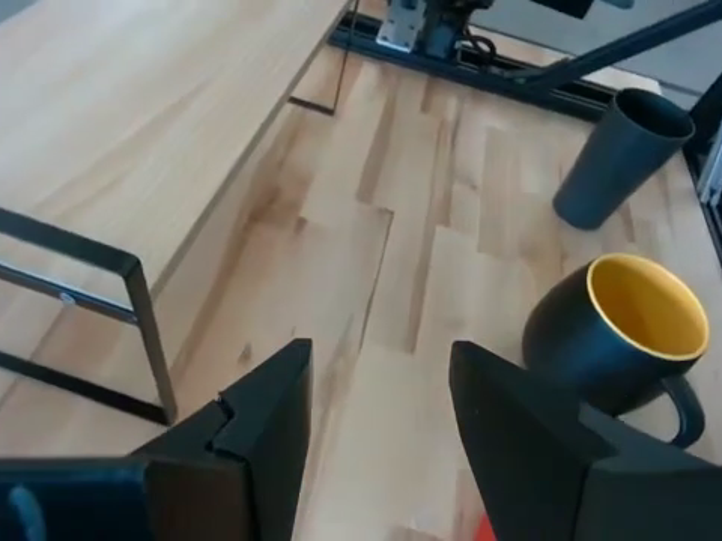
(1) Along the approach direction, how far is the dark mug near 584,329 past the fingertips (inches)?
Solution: Around 7.9 in forward.
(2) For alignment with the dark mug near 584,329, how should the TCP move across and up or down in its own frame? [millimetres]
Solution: Shift 155 mm right and 91 mm down.
